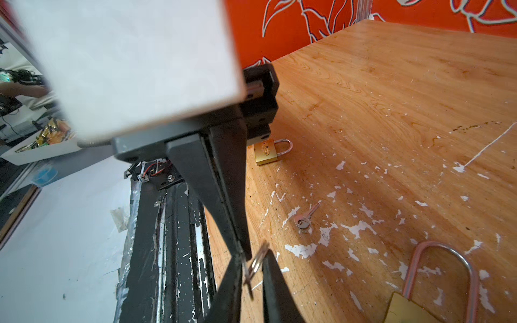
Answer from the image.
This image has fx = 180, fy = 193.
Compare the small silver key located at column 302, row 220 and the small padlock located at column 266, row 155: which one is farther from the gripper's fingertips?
the small padlock
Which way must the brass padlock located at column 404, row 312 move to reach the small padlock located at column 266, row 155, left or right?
left
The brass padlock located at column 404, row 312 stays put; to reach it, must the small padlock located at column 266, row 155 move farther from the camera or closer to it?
closer
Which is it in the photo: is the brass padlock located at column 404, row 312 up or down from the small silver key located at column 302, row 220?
down
